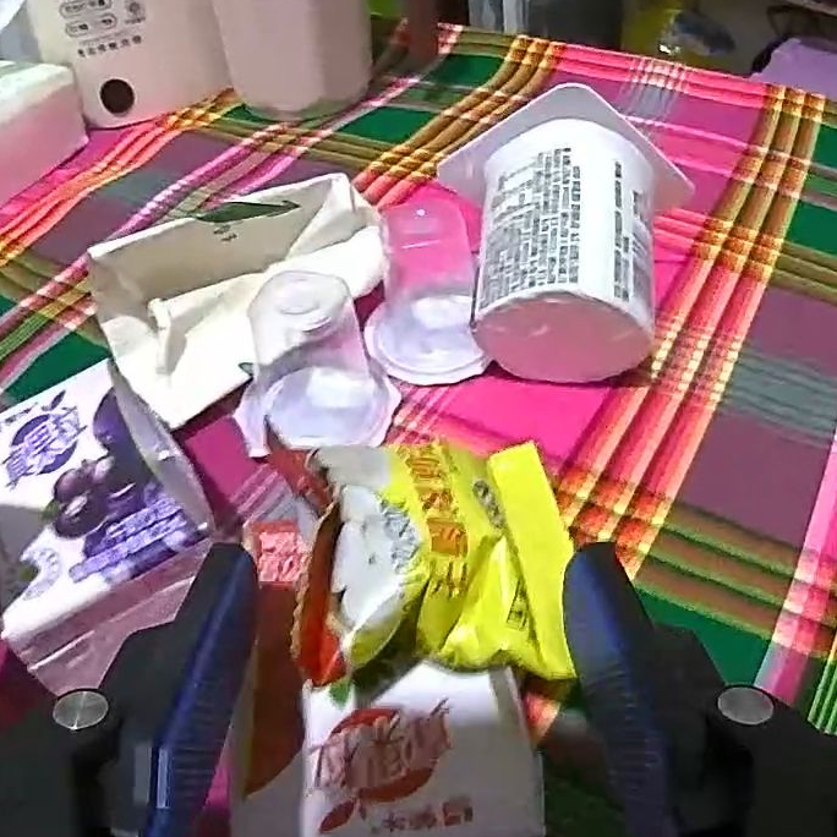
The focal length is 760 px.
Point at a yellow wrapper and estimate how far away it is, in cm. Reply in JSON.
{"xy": [454, 545], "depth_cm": 11.4}
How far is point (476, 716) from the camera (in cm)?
11.4
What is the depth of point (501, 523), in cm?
12.5
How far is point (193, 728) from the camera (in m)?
0.081
